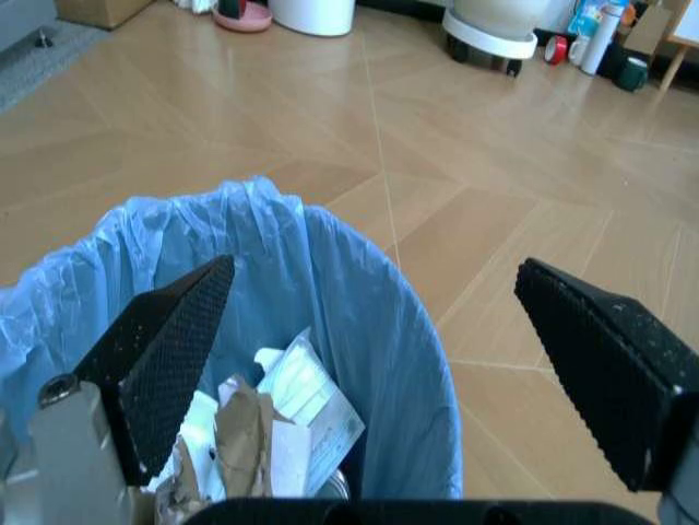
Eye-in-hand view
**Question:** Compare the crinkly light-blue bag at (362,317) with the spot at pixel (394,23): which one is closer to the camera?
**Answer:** the crinkly light-blue bag at (362,317)

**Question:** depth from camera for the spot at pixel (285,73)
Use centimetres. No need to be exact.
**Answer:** about 108 cm

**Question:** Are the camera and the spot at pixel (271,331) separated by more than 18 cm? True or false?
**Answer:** true

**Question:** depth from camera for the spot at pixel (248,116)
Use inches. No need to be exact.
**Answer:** about 35 in

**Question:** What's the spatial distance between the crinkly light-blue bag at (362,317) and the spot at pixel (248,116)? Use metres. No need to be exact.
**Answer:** about 0.73 m

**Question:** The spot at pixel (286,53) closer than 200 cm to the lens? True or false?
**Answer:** true

